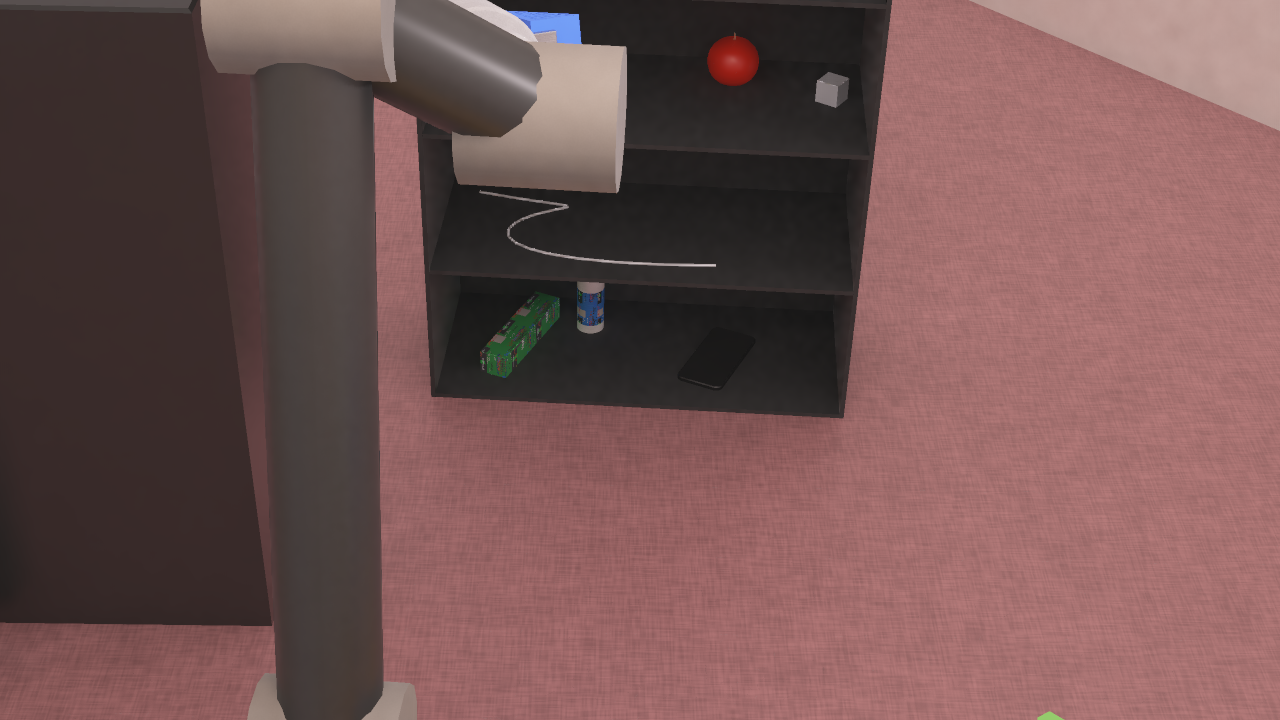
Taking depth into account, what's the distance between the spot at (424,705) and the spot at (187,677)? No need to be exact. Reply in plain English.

Close to 1 foot.

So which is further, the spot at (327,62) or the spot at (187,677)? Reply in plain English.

Looks like the spot at (187,677).

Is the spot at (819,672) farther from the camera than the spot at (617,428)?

No.

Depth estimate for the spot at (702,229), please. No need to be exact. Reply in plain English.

About 9 feet.

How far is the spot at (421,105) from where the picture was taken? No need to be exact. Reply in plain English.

Maybe 3 feet.

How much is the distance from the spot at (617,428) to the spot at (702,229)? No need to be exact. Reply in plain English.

Close to 1 foot.

